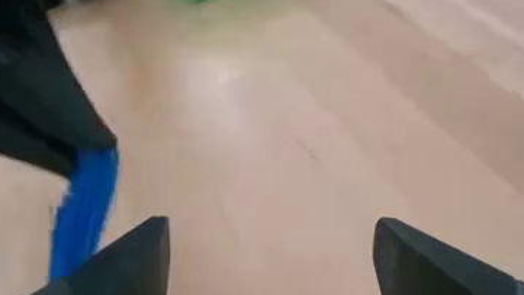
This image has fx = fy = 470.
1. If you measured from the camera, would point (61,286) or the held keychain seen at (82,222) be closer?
That's point (61,286).
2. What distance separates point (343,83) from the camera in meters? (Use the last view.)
0.336 m from the camera.
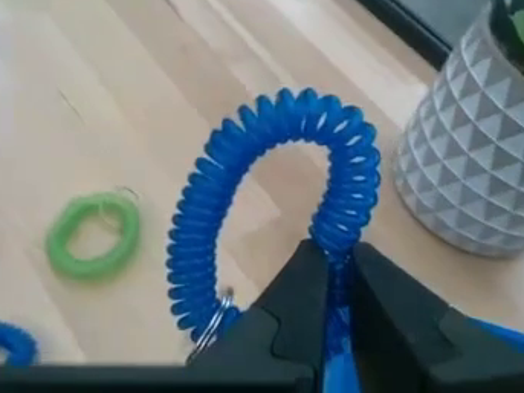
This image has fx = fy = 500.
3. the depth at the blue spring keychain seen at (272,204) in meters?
I'd estimate 0.324 m.
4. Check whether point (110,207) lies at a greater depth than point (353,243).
yep
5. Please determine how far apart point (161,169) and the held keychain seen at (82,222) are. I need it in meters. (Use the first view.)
0.181 m or so.
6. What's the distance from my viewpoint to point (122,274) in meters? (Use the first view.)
Point (122,274) sits about 0.073 m away.
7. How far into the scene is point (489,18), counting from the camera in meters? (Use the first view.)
Depth: 0.352 m.
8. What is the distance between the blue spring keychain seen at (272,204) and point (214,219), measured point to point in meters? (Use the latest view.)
Straight line: 0.220 m.
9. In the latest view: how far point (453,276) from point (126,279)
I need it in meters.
I'd say 0.207 m.
